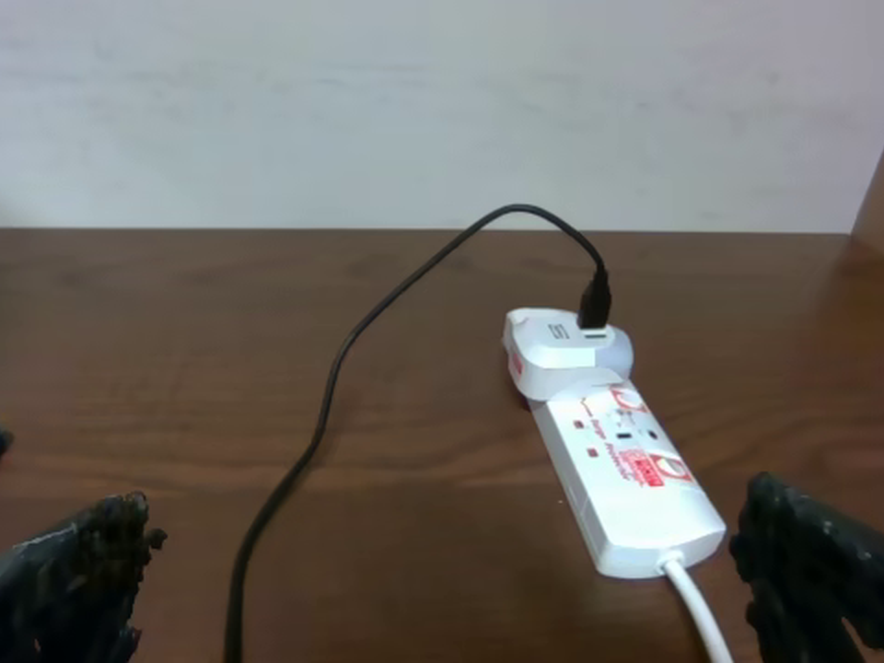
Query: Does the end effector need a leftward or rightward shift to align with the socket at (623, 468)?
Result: right
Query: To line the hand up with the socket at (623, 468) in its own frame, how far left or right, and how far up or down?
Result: right: 10.1 centimeters, down: 12.0 centimeters
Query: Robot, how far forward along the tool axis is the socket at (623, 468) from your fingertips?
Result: 17.7 centimeters
